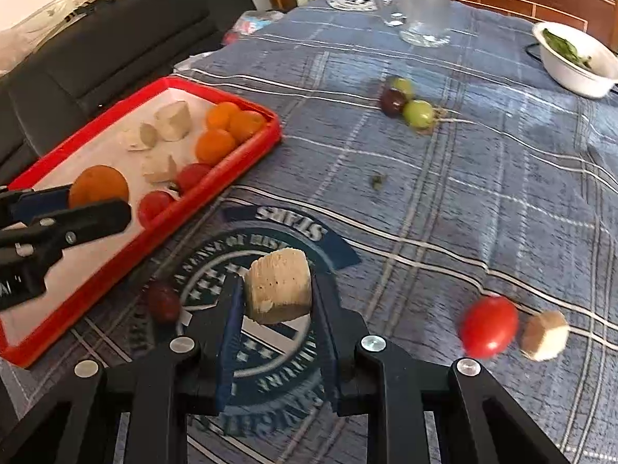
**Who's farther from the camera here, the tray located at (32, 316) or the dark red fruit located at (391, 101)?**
That's the dark red fruit.

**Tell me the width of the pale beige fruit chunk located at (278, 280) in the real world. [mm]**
Probably around 24 mm.

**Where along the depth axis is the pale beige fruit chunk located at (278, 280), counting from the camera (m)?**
Somewhere near 0.112 m.

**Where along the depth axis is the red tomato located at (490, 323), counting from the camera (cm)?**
That's 12.6 cm.

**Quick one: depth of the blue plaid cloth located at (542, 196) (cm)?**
I'd estimate 18.6 cm.

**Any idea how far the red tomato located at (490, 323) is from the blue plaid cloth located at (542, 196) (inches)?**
It's about 5.3 in.

